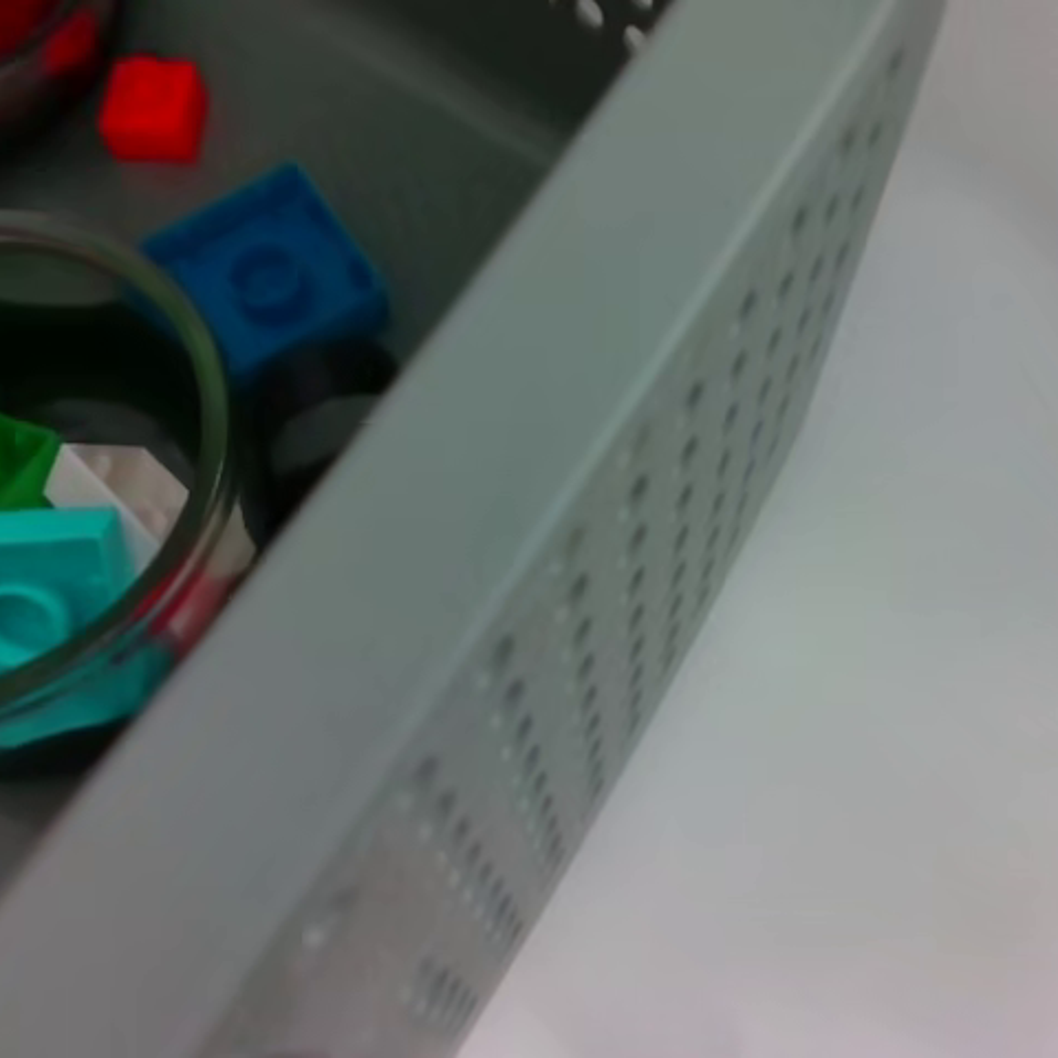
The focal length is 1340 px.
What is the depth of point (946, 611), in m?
0.224
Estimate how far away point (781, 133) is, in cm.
6.6
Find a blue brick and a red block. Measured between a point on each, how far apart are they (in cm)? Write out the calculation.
Blue brick: pixel (272, 270), depth ≈ 23.0 cm
Red block: pixel (155, 100), depth ≈ 24.7 cm
Gap in the image plane ≈ 4.2 cm
Depth gap = 24.7 - 23.0 = 1.7 cm
Total distance = √(gap in the image plane² + depth gap²) = √(4.2² + 1.7²) = 4.5 cm
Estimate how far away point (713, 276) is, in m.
0.064
